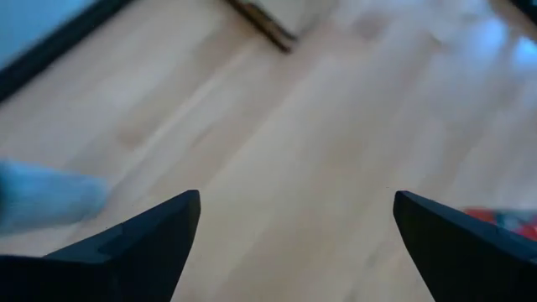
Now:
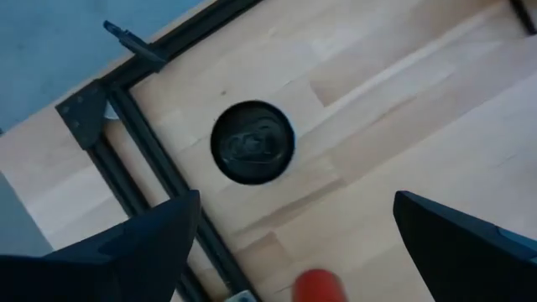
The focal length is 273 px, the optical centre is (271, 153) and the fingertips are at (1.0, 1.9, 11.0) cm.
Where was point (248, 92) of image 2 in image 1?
[50, 156]
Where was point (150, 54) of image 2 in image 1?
out of view
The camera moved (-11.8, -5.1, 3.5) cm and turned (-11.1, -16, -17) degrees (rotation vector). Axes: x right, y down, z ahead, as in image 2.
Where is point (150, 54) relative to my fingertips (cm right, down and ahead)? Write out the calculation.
Match in image 1: out of view, so can't triangulate
Depth by eye ~ 29.5 cm
Right of the camera ~ -13.2 cm
Down from the camera ~ -10.9 cm
From the fingertips = (right, down, depth) - fingertips = (-13.2, -10.9, 29.5) - (1.0, 1.9, 11.0) = (-14.2, -12.8, 18.5) cm
Would closing now pinch that exact spot? no
